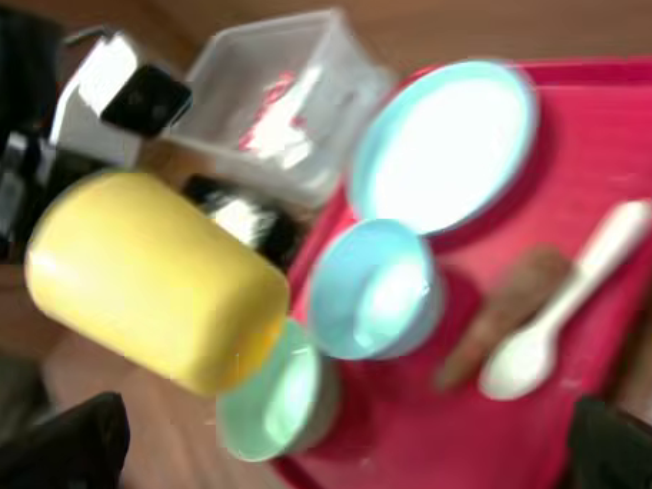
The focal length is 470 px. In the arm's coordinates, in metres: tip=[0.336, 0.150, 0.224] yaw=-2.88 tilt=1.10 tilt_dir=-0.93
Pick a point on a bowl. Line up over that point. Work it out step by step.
Bowl: pixel (376, 285)
Going straight down, the gripper lands at: (595, 485)
Offset right in the picture: about -0.142 m
Offset up in the picture: about 0.165 m
Picture right, in the arm's axes = (cos(yaw), sin(yaw)) = (cos(-2.88), sin(-2.88)) = (-0.966, -0.259)
Picture up, in the arm's axes = (-sin(yaw), cos(yaw)) = (0.259, -0.966)
Move = offset right * picture right + offset up * picture up = -0.142 * (-0.966, -0.259) + 0.165 * (0.259, -0.966) = (0.180, -0.123) m
Target = tip + move = (0.336, 0.150) + (0.180, -0.123) = (0.516, 0.027) m
Distance to move = sqrt(0.180^2 + (-0.123)^2) = 0.218 m
Already lined up (within 0.02 m)? 0.218 >= 0.02, so no
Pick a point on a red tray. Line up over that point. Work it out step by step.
Red tray: pixel (425, 448)
Going straight down, the gripper lands at: (595, 485)
Offset right in the picture: about -0.106 m
Offset up in the picture: about 0.027 m
Picture right, in the arm's axes = (cos(yaw), sin(yaw)) = (cos(-2.88), sin(-2.88)) = (-0.966, -0.259)
Picture up, in the arm's axes = (-sin(yaw), cos(yaw)) = (0.259, -0.966)
Move = offset right * picture right + offset up * picture up = -0.106 * (-0.966, -0.259) + 0.027 * (0.259, -0.966) = (0.109, 0.001) m
Target = tip + move = (0.336, 0.150) + (0.109, 0.001) = (0.445, 0.151) m
Distance to move = sqrt(0.109^2 + 0.001^2) = 0.109 m
Already lined up (within 0.02 m)? 0.109 >= 0.02, so no
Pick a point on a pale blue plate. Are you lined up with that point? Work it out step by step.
Pale blue plate: pixel (443, 149)
Going straight down, the gripper lands at: (595, 485)
Offset right in the picture: about -0.062 m
Offset up in the picture: about 0.279 m
Picture right, in the arm's axes = (cos(yaw), sin(yaw)) = (cos(-2.88), sin(-2.88)) = (-0.966, -0.259)
Picture up, in the arm's axes = (-sin(yaw), cos(yaw)) = (0.259, -0.966)
Move = offset right * picture right + offset up * picture up = -0.062 * (-0.966, -0.259) + 0.279 * (0.259, -0.966) = (0.132, -0.253) m
Target = tip + move = (0.336, 0.150) + (0.132, -0.253) = (0.468, -0.103) m
Distance to move = sqrt(0.132^2 + (-0.253)^2) = 0.285 m
Lined up (within 0.02 m)? 0.285 >= 0.02, so no
